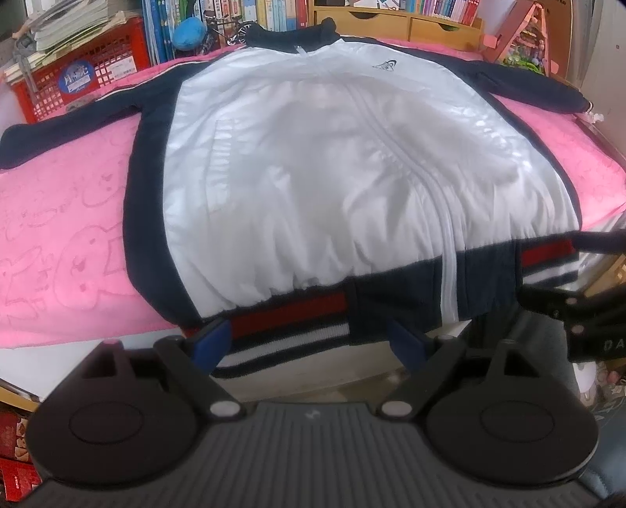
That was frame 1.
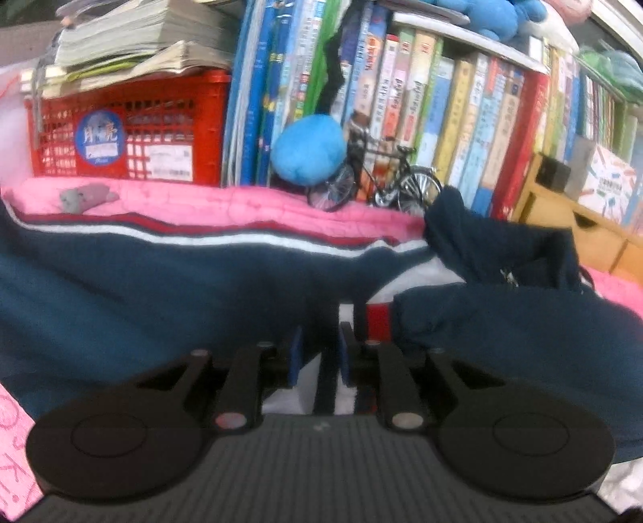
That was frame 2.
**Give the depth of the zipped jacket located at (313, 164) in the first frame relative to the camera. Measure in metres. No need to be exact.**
about 0.20 m

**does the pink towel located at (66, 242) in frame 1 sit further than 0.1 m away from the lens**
yes

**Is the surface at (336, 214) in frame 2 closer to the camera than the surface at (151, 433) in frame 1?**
no

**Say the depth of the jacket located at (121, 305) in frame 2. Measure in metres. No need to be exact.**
about 0.15 m

